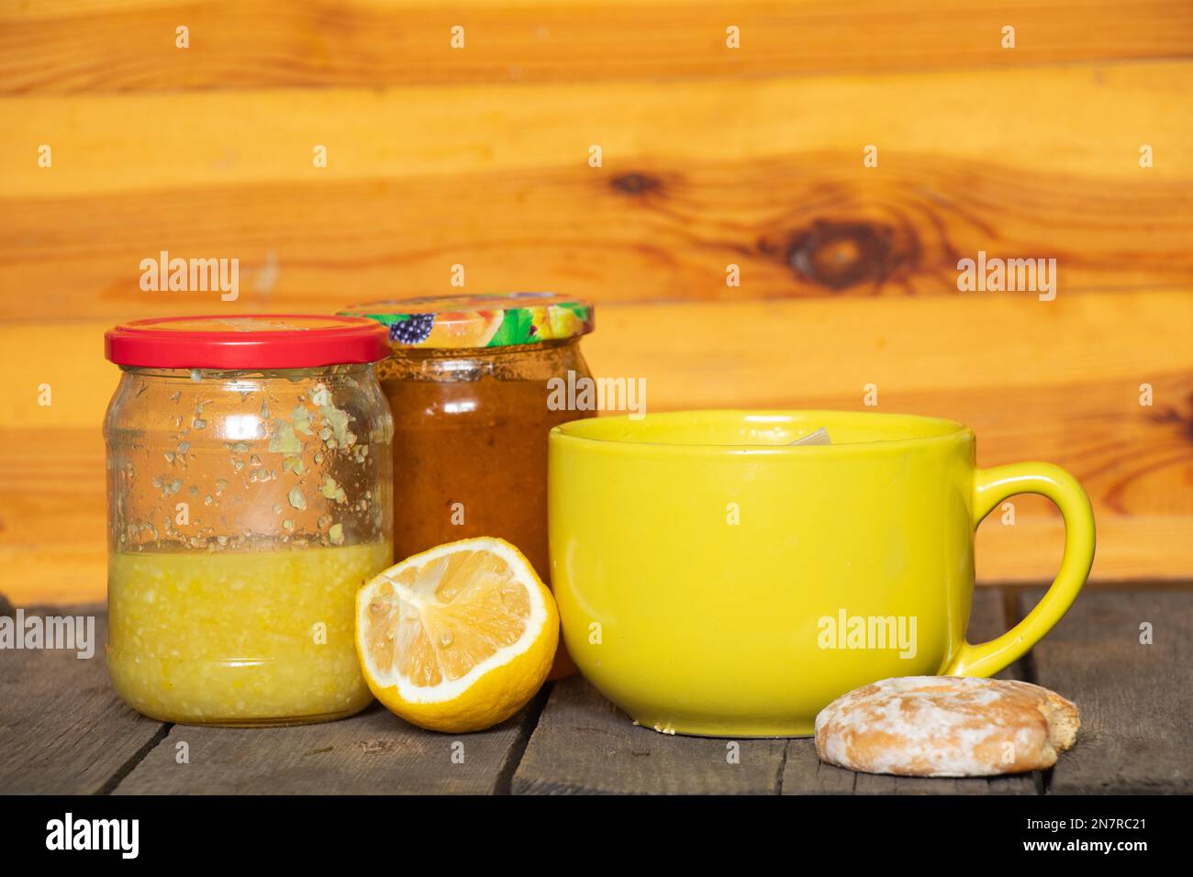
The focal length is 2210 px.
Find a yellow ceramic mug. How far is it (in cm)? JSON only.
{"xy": [778, 559], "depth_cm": 64.5}
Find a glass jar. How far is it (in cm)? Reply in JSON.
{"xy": [243, 513], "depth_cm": 67.7}
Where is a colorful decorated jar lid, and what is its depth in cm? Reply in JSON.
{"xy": [480, 318], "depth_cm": 71.1}
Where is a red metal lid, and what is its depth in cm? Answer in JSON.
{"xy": [247, 340], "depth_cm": 66.3}
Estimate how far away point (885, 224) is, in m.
0.892
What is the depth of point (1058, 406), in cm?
90.2
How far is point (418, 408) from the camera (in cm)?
72.6
